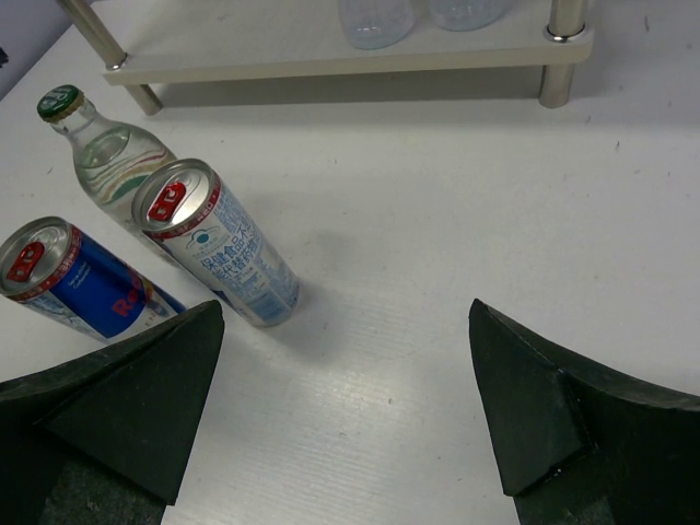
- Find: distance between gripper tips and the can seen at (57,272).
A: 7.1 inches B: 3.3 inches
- A
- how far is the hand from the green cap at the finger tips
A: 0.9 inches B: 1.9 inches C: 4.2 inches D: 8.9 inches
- D
